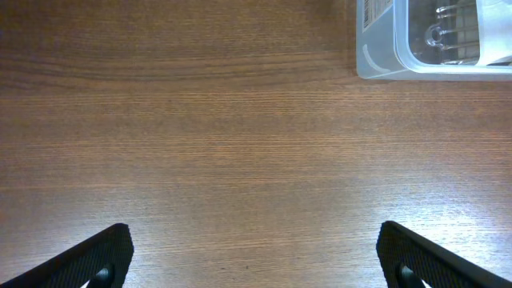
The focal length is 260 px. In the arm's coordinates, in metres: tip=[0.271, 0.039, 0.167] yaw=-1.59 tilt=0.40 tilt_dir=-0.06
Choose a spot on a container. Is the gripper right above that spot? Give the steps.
Container: at (429, 39)
Spot straight below the gripper: (252, 167)
Error right in the picture ≈ 0.184 m
Error up in the picture ≈ 0.137 m
Picture right, in the arm's axes = (cos(yaw), sin(yaw)) = (cos(-1.59), sin(-1.59)) = (-0.019, -1.000)
Picture up, in the arm's axes = (-sin(yaw), cos(yaw)) = (1.000, -0.019)
Move = error right * picture right + error up * picture up = 0.184 * (-0.019, -1.000) + 0.137 * (1.000, -0.019) = (0.134, -0.187) m
Goal = tip + move = (0.271, 0.039) + (0.134, -0.187) = (0.405, -0.148) m
Distance to move = sqrt(0.134^2 + (-0.187)^2) = 0.230 m
Lined up (within 0.02 m)? 0.230 >= 0.02, so no
